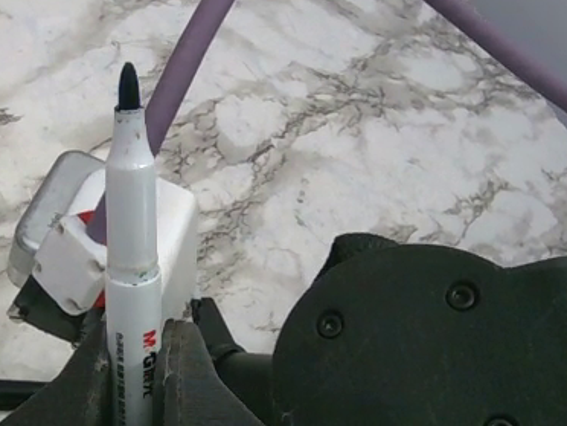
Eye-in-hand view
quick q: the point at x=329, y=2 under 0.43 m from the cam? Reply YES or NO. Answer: NO
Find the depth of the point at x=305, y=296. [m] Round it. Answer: 0.15 m
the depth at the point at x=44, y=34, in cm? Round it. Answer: 43 cm
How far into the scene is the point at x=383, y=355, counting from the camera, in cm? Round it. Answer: 14 cm
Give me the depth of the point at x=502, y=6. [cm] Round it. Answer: 79 cm
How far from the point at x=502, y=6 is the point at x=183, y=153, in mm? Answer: 496 mm
